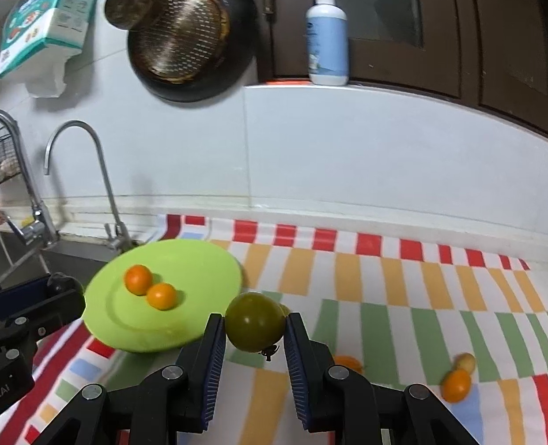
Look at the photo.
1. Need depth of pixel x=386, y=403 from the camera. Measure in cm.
Around 5.9 centimeters
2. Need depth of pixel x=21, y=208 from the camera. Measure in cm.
Around 60.0 centimeters
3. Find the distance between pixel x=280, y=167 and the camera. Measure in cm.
Around 42.9 centimeters
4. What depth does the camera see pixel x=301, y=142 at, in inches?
Around 15.9 inches
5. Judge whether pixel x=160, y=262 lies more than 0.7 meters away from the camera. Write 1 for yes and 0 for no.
0
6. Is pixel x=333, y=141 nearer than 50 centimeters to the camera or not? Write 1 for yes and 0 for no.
1
